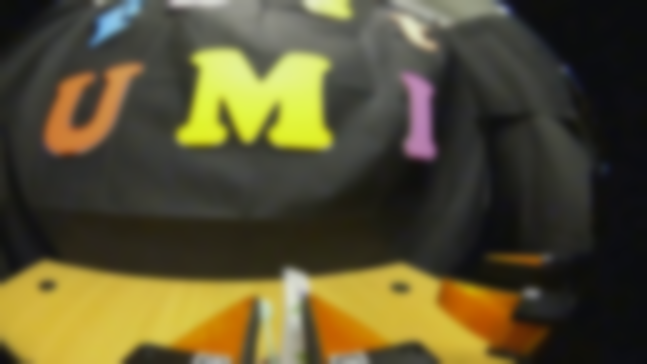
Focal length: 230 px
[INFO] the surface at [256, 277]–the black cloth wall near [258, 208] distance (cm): 17.5
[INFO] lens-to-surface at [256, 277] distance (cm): 42.7
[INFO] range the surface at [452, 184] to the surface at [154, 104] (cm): 81.9
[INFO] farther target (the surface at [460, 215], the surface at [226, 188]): surface at [460, 215]
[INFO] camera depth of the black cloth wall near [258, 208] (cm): 42.7
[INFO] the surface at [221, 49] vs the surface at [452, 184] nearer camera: surface at [221, 49]
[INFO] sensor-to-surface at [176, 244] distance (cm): 35.3
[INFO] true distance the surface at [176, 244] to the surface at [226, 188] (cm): 16.6
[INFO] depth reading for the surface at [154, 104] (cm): 35.4
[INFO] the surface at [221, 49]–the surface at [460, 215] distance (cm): 84.4
